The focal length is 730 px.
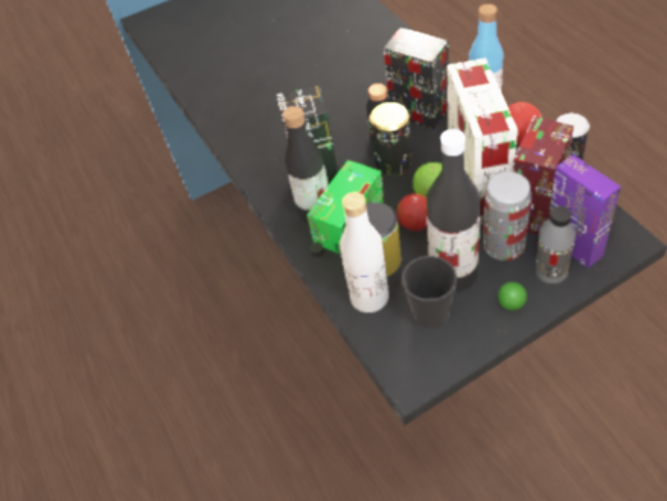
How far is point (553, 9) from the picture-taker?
2566 mm

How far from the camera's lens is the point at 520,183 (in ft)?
3.518

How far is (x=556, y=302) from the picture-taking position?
1.110 m

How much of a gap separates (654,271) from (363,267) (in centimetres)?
112.8

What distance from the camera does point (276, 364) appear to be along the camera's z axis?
72.56 inches

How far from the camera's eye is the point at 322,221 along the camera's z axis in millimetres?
1173

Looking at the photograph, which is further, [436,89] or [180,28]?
[180,28]

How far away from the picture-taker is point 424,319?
3.569 ft

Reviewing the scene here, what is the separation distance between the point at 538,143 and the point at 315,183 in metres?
0.358

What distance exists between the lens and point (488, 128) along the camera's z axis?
1063mm

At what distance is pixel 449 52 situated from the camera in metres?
2.490

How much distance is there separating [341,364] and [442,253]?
0.805 metres

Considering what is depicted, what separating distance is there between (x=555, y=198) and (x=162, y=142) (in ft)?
5.207

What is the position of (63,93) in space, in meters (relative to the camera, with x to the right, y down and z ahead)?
(-0.937, -0.547, 2.606)

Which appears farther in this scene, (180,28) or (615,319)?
(615,319)

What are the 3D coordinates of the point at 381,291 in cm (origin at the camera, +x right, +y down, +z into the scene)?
(7.3, 6.3, 111.6)
